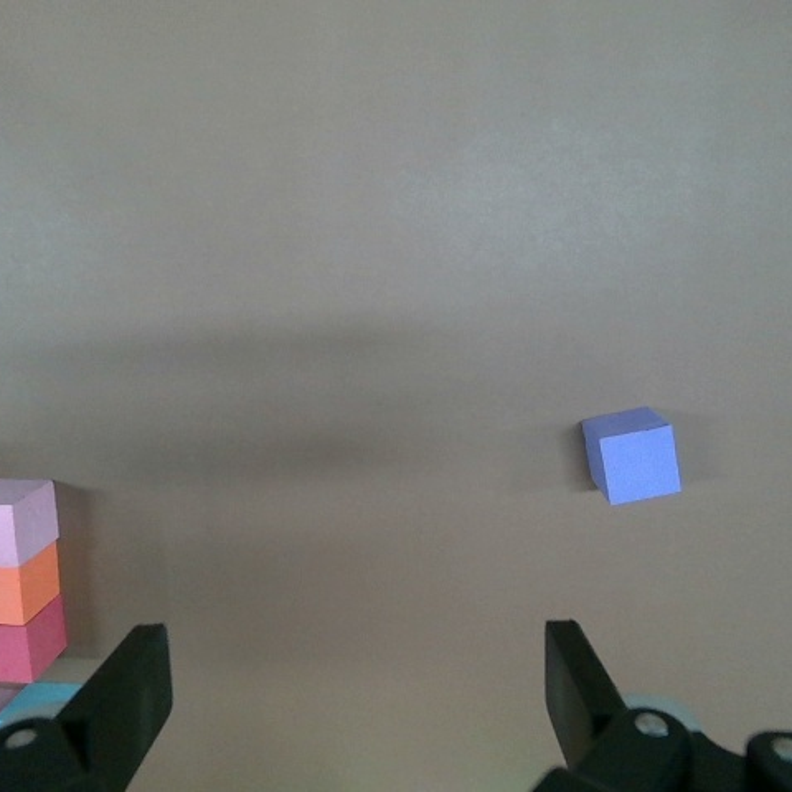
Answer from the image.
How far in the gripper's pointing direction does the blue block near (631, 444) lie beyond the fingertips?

35.0 cm

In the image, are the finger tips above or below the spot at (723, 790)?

above

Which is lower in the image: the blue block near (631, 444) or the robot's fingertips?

the robot's fingertips

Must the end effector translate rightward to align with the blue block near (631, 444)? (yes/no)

yes

